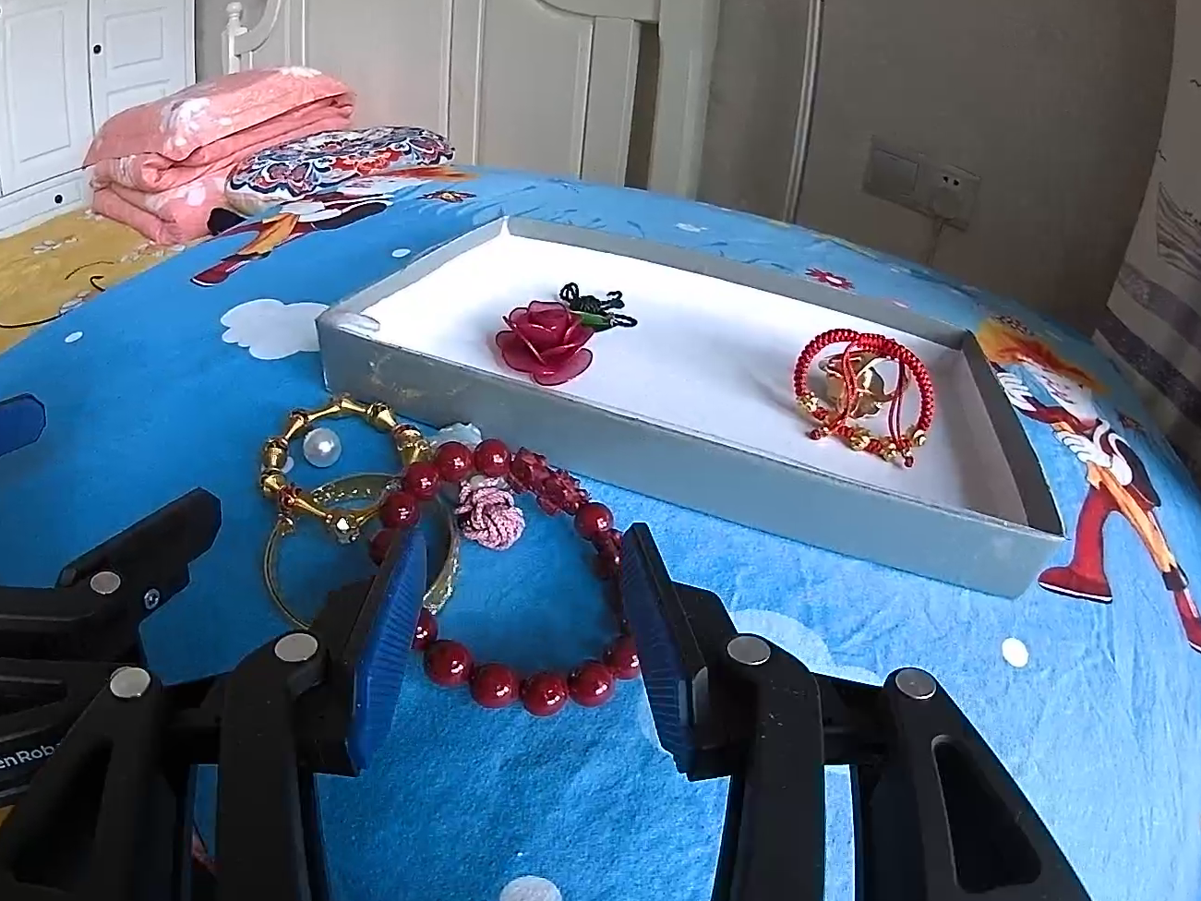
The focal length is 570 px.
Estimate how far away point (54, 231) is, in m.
1.072
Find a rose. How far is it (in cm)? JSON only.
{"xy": [546, 336], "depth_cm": 23.2}
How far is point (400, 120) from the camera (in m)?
1.116
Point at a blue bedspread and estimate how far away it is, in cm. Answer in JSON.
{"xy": [622, 873], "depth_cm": 8.8}
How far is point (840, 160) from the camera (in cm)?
69.1
